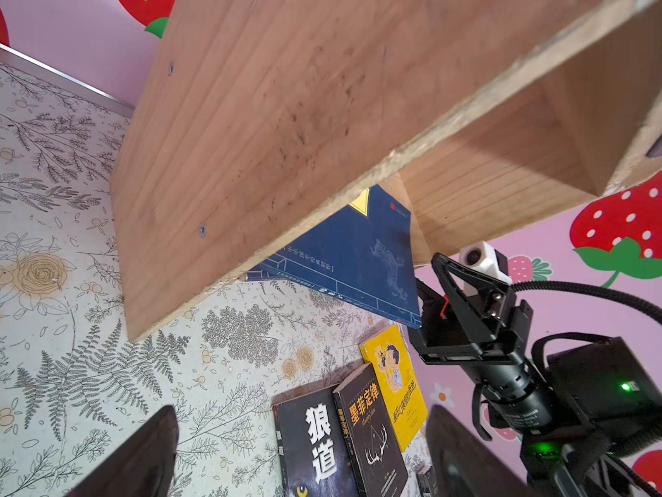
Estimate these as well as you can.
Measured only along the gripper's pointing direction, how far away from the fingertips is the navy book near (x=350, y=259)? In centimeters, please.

Roughly 15.6 cm.

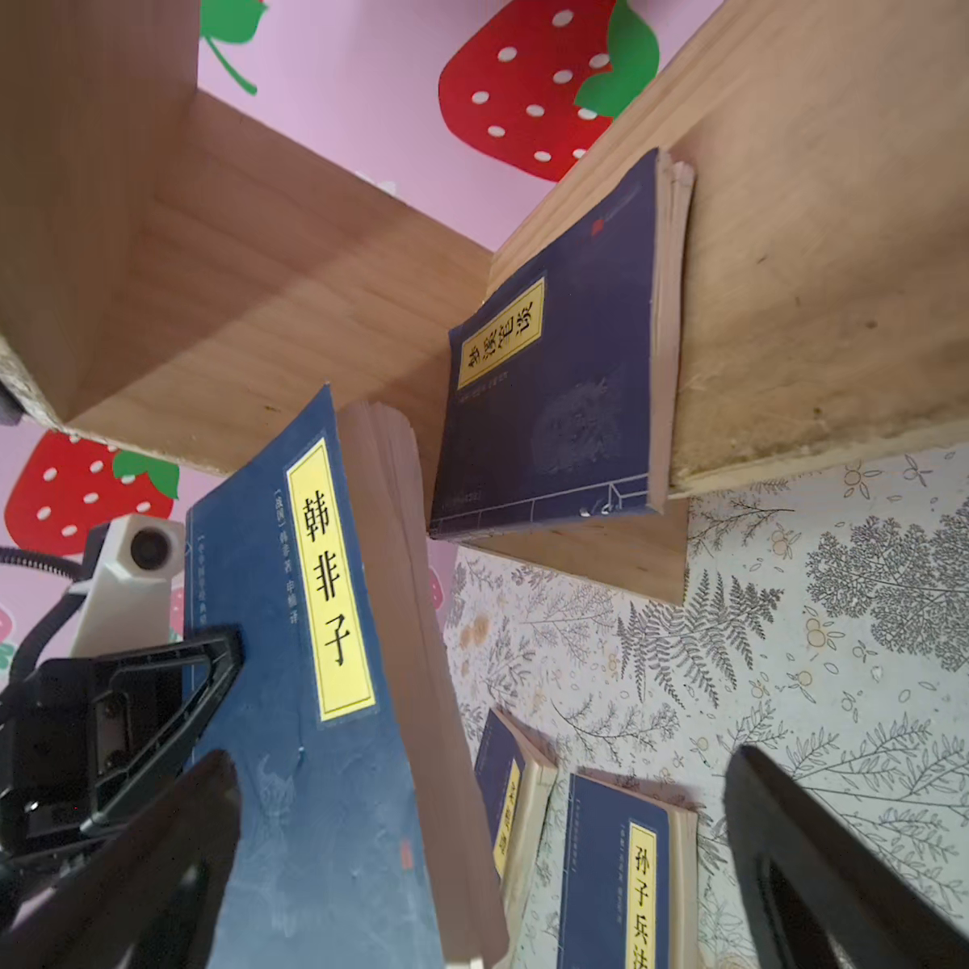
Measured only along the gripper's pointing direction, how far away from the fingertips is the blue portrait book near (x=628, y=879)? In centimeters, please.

Roughly 16.7 cm.

